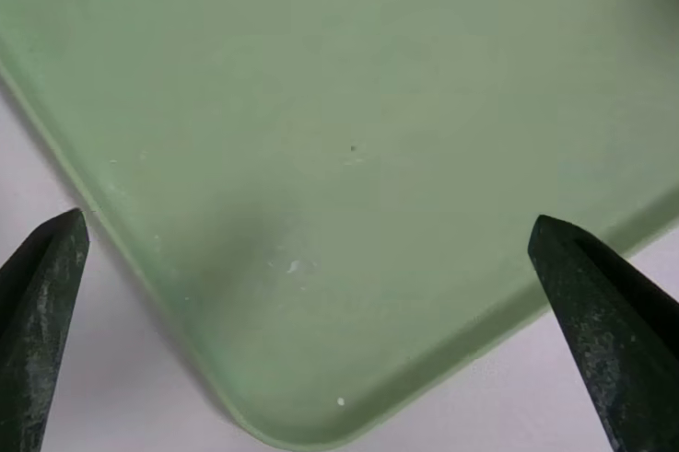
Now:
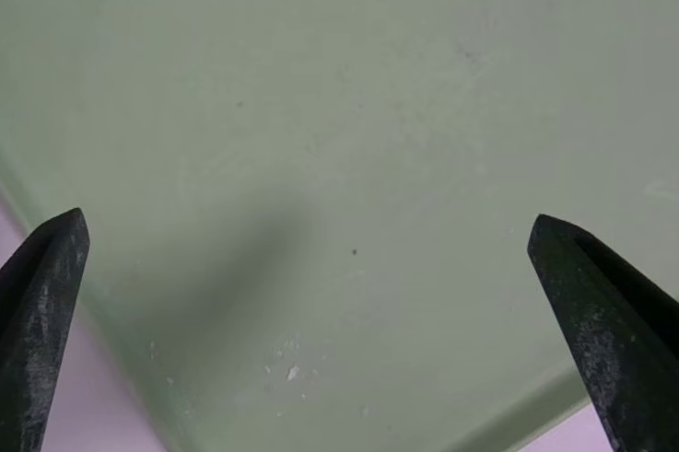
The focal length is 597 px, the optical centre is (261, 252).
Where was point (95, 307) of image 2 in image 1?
[100, 203]
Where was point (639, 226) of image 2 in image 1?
[626, 124]
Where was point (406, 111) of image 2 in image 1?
[402, 11]
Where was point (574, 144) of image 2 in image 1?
[564, 44]
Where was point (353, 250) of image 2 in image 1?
[351, 147]
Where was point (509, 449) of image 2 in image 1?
[501, 339]
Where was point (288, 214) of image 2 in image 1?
[289, 111]
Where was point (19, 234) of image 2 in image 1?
[25, 132]
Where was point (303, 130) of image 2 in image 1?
[302, 29]
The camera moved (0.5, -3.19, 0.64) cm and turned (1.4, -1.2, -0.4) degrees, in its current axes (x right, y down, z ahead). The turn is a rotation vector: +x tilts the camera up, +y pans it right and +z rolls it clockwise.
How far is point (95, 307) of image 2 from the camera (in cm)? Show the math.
In image 1: (100, 203)
Lens distortion: small
Corrected for the turn = (100, 203) rotated by (-1.4, 1.2, 0.4) degrees = (114, 217)
Parallax in y = 217 - 307 = -90 px
Pixels from centre = 217 - 252 = -35 px
Depth = (focal length * move down - pixels from centre * move ahead) / parallax = (597 * (-3.19) - (-35) * 0.64) / (-90) = (-1904.43 - (-22.4)) / (-90) = -1882.03 / (-90) = 20.9 cm
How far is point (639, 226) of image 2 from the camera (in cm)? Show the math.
In image 1: (626, 124)
Lens distortion: small
Corrected for the turn = (626, 124) rotated by (-1.4, 1.2, 0.4) degrees = (642, 140)
Parallax in y = 140 - 226 = -86 px
Pixels from centre = 140 - 252 = -112 px
Depth = (focal length * move down - pixels from centre * move ahead) / parallax = (597 * (-3.19) - (-112) * 0.64) / (-86) = (-1904.43 - (-71.68)) / (-86) = -1832.75 / (-86) = 21.3 cm
